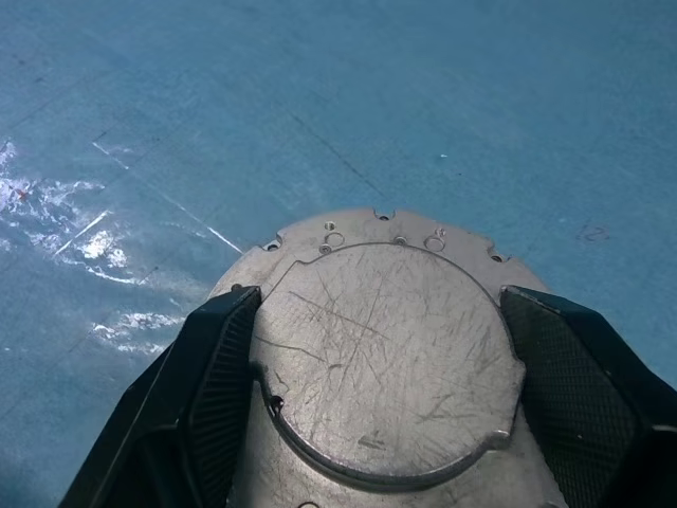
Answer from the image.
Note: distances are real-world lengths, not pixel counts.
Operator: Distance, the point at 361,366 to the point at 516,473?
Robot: 35 mm
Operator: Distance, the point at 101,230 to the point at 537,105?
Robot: 185 mm
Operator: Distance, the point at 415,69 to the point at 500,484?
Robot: 169 mm
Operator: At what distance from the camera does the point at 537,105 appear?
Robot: 177 mm
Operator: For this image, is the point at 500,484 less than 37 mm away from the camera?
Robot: no
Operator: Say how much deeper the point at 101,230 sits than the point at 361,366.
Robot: 69 mm
